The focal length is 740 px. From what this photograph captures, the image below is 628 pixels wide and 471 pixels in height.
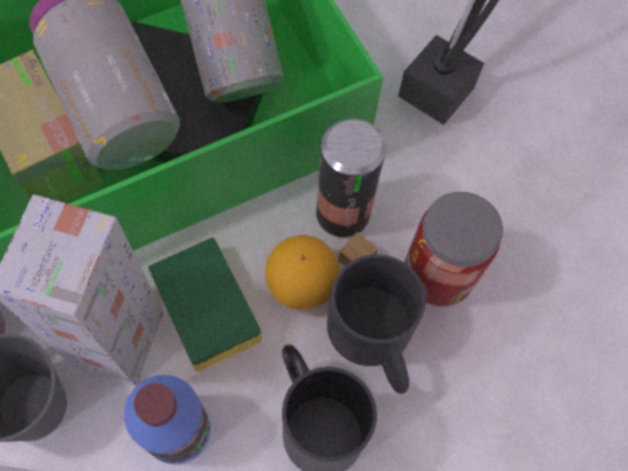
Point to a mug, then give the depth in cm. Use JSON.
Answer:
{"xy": [325, 416], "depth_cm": 64.5}

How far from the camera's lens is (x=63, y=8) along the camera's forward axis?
630 millimetres

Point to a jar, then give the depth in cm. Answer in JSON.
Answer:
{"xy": [227, 20], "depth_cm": 66.4}

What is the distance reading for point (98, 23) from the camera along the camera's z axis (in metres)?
0.63

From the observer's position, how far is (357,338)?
0.60 metres

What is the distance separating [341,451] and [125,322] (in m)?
0.22

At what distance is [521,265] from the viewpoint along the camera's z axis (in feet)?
2.35

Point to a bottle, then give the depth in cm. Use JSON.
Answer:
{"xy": [167, 419], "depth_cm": 52.7}

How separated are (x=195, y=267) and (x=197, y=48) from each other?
20.2 cm

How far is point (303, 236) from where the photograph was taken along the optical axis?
0.66 meters

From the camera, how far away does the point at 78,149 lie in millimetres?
666

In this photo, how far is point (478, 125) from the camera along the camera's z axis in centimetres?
77.8

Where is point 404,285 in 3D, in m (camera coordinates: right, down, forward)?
(0.079, 0.044, 0.654)

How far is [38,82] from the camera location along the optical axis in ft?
2.24

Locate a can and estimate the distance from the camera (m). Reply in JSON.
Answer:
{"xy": [349, 176], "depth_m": 0.605}

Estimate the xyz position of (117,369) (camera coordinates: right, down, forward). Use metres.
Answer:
(-0.163, 0.112, 0.600)
